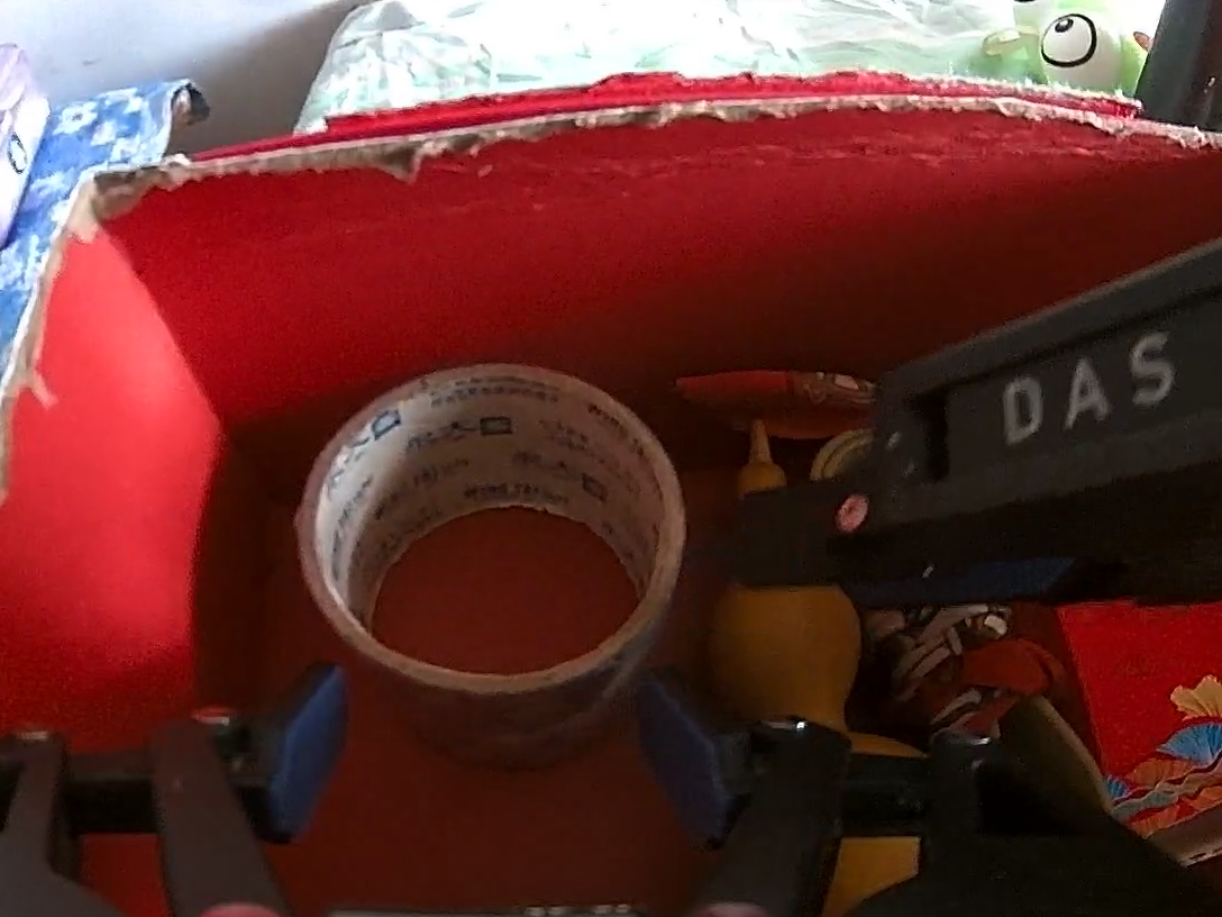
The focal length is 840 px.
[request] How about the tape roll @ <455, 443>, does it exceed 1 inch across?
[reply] Yes.
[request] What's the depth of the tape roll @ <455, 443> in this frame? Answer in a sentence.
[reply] Measured from the camera, the tape roll @ <455, 443> is 21.2 centimeters away.
